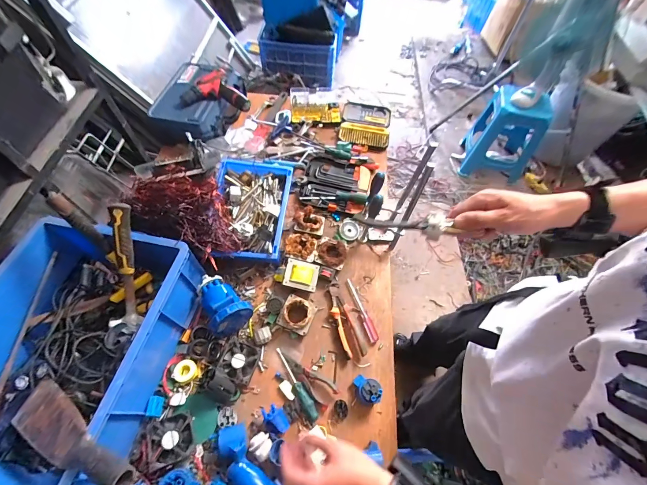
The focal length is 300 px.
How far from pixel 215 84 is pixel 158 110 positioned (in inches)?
8.21

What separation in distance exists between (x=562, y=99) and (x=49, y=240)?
8.608 ft

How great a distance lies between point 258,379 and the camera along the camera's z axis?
689 mm

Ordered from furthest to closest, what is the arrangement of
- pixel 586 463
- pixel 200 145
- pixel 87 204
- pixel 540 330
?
pixel 87 204 > pixel 200 145 > pixel 540 330 > pixel 586 463

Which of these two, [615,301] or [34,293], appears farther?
[34,293]

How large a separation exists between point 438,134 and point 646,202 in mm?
2350

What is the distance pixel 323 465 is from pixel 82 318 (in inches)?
25.41

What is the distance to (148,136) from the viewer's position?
1.70m

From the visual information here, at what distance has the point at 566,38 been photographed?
6.019 ft

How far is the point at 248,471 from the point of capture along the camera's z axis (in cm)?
57.8

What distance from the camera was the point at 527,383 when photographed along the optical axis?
36.0 cm

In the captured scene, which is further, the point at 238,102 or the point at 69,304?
the point at 238,102

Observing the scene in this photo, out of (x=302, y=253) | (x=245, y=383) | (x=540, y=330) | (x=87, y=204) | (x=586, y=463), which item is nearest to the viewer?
(x=586, y=463)

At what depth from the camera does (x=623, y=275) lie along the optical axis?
266 mm

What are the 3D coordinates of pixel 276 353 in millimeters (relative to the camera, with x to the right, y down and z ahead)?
(-115, 272, 722)

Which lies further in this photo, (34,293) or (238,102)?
(238,102)

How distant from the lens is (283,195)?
34.96 inches

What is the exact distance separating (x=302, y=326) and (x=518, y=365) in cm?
45.1

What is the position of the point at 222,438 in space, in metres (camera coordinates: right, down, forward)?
(-0.199, 0.389, 0.586)

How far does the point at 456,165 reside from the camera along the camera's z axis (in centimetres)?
220.0

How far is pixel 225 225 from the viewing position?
31.21 inches

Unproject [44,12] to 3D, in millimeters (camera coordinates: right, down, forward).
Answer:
(-703, -581, 746)

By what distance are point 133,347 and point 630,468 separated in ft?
2.17
